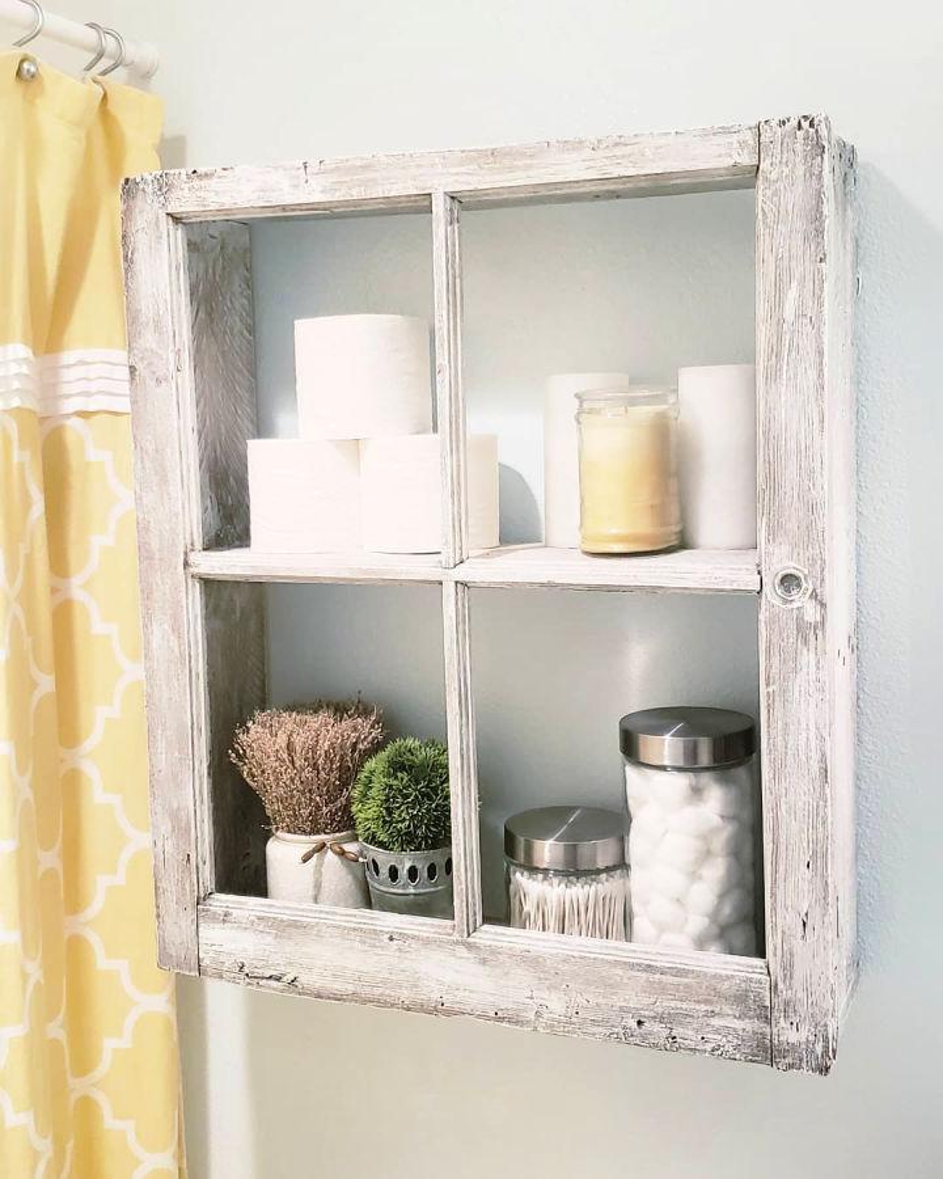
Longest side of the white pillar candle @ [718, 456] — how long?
14 centimeters
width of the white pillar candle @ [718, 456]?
6 centimeters
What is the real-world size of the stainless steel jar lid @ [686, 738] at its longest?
10 centimeters
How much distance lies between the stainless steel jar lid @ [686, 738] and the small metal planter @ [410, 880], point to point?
26 centimeters
